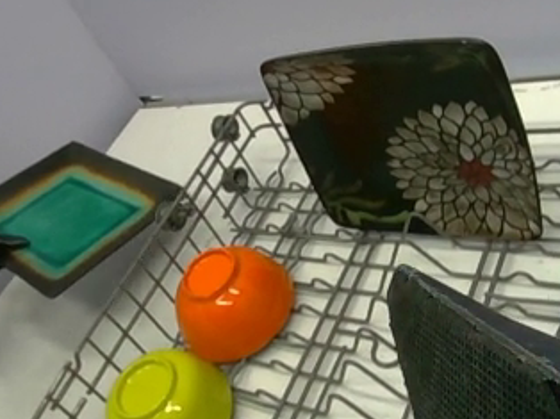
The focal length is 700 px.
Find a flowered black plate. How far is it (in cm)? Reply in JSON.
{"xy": [405, 129], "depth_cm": 55.1}
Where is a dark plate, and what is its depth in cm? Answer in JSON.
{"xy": [81, 202], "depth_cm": 79.3}
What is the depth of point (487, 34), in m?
0.709
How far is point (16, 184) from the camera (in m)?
0.850
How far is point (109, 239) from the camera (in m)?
0.728
